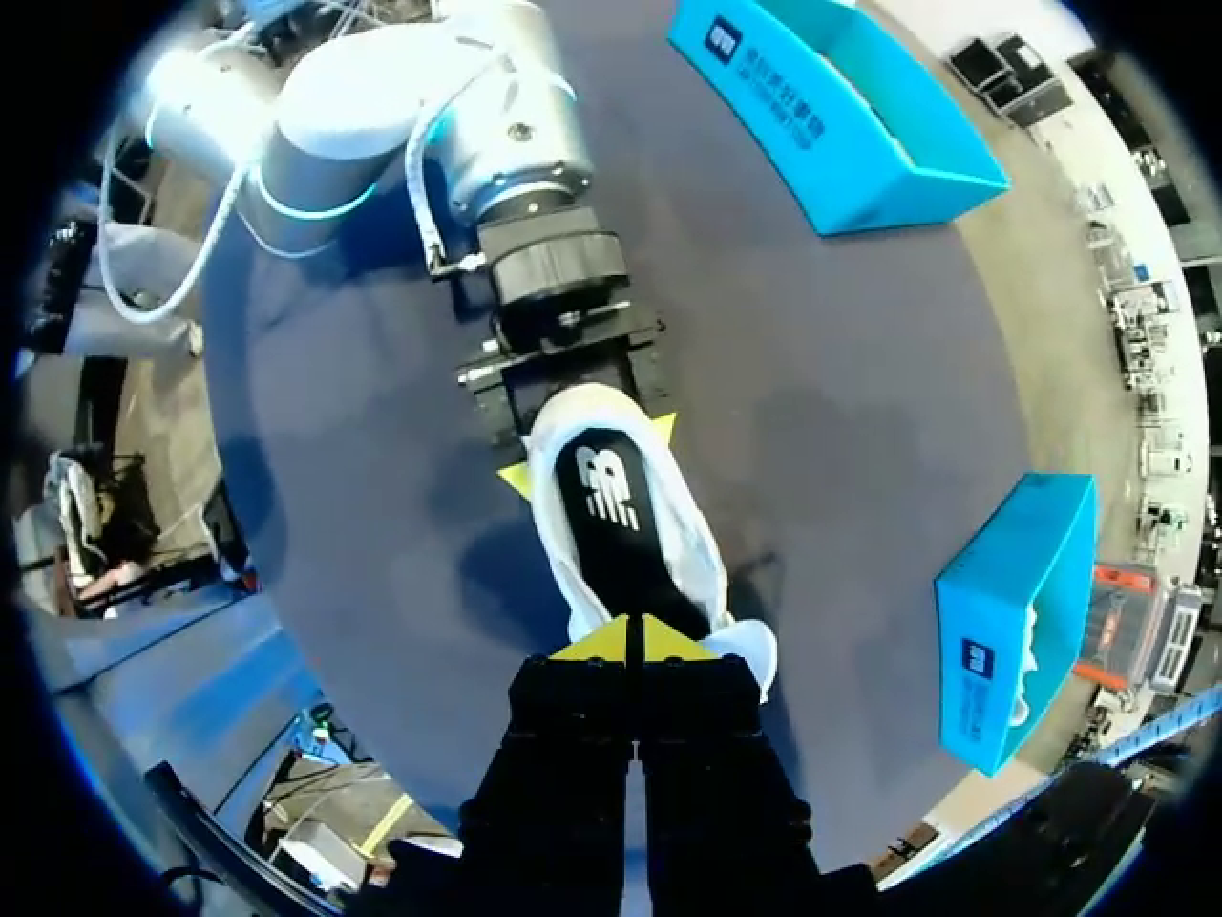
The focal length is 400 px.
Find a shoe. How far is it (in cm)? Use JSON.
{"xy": [621, 526], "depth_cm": 26.3}
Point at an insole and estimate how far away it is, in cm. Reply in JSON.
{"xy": [600, 469], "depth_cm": 25.8}
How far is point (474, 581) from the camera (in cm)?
28.5
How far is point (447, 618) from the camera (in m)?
0.281
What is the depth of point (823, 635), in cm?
34.3
